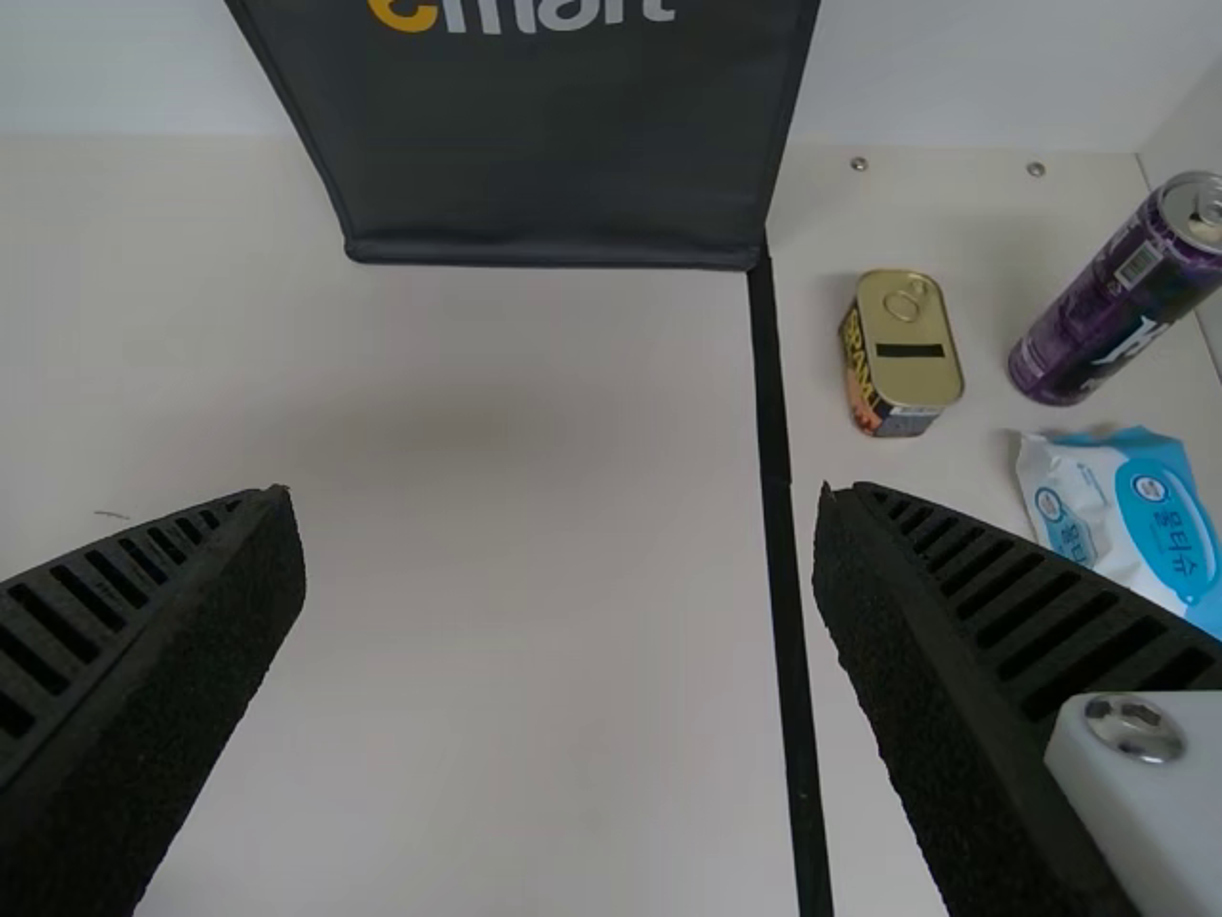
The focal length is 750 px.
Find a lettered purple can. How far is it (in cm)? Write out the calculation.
Pixel: (1117, 297)
Opposite edges: (1093, 258), (1169, 328)
Apparent size = √((1169 − 1093)² + (328 − 258)²) = 103 px
Actual size ≈ 5.5 cm
Depth = focal length × actual size / apparent size = 750 × 5.5 / 103 = 40.0 cm
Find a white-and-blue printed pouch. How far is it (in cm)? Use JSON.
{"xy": [1127, 512], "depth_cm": 40.8}
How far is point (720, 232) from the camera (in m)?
0.519
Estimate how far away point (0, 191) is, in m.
0.564
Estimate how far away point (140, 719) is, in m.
0.072
